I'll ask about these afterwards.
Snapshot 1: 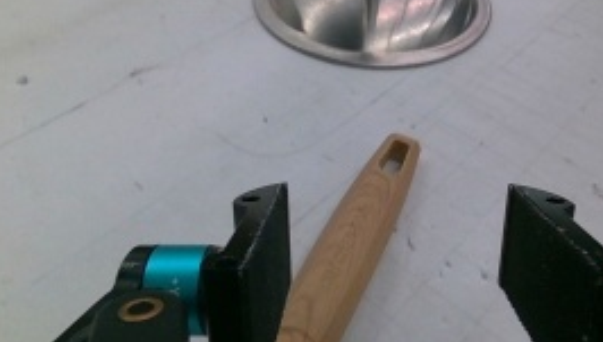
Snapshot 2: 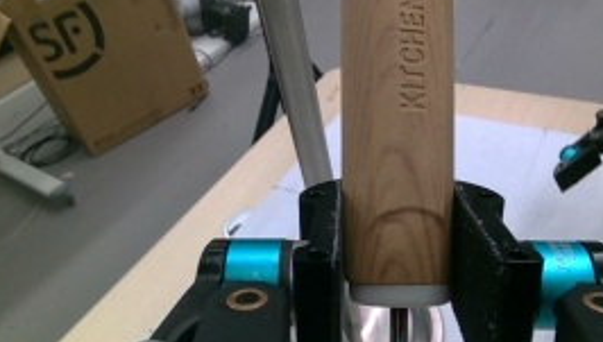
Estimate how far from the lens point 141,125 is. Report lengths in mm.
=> 1885 millimetres
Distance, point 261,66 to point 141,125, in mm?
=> 564 millimetres
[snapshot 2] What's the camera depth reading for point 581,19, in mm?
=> 1996 millimetres
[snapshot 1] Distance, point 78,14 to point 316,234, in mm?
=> 210 millimetres
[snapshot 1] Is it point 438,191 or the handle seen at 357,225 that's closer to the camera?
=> the handle seen at 357,225
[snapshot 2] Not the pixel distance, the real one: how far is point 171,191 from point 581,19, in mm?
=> 1781 millimetres
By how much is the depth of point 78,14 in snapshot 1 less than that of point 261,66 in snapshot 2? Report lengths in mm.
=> 1837 millimetres
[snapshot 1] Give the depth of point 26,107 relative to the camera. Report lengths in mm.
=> 250 millimetres
